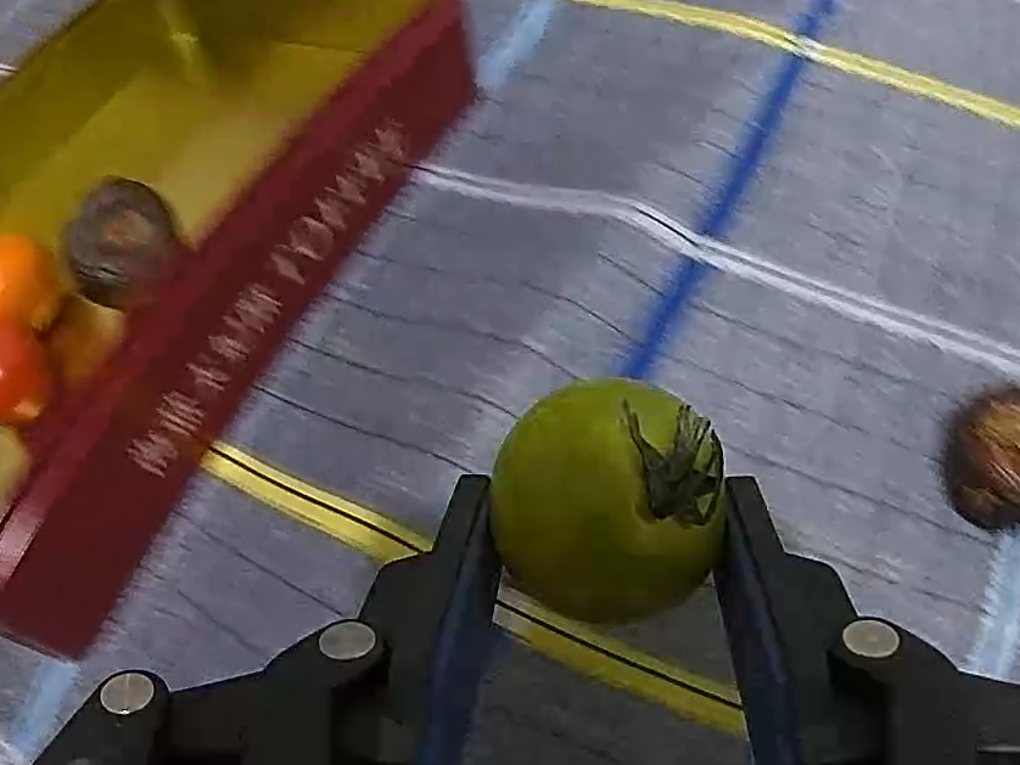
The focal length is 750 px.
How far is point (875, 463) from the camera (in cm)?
16.6
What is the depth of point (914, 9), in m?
0.285
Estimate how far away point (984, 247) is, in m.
0.203
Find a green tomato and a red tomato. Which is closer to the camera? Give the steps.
Green tomato: pixel (605, 499), depth ≈ 9.8 cm
Red tomato: pixel (3, 361), depth ≈ 16.6 cm
Compare the depths: 9.8 < 16.6
Closer to the camera: green tomato
